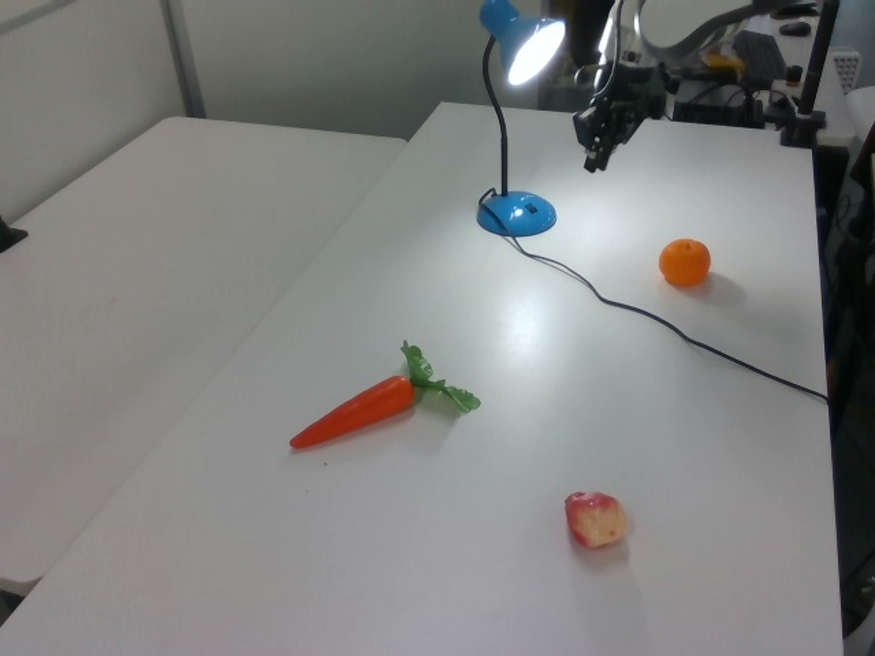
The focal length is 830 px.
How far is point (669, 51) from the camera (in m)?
1.01
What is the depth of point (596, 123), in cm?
122.3
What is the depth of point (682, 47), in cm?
99.9
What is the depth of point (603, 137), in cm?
123.0
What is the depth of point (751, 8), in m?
0.94
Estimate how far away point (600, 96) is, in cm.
119.0
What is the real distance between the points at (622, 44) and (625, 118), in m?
0.13
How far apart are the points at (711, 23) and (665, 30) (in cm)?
5.3
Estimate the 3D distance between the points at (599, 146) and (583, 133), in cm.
4.7
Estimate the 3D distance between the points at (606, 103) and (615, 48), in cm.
8.3
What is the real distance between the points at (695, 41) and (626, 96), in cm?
19.1
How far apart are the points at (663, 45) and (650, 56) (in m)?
0.14
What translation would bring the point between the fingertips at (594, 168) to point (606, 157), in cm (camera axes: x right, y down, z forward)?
1.6, -1.4, -1.6
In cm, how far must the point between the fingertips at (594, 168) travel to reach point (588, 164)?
2.7
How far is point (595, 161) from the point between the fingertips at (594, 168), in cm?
2.8
